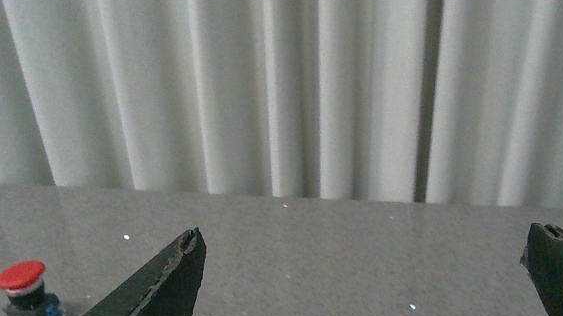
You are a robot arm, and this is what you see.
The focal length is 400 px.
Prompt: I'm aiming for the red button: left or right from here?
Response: left

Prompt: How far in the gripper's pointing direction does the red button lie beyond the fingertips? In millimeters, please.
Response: roughly 189 millimeters

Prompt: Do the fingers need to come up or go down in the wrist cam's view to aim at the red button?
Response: down

